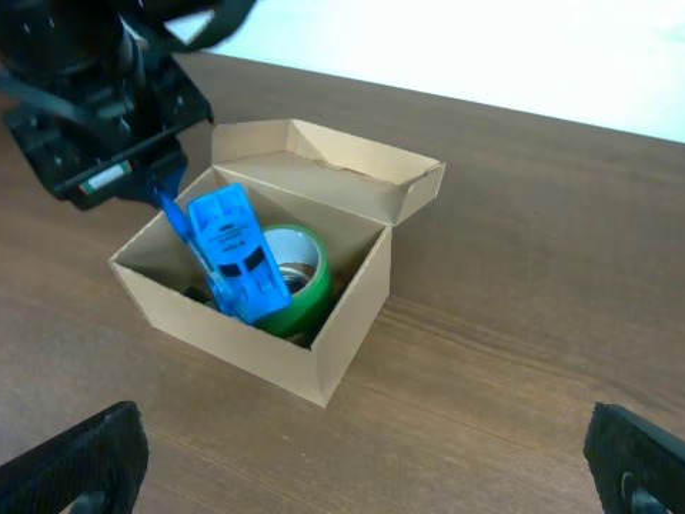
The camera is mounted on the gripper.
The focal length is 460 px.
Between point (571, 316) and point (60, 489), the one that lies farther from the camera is point (571, 316).
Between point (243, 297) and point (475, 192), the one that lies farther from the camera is point (475, 192).
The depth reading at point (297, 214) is 0.44 meters.
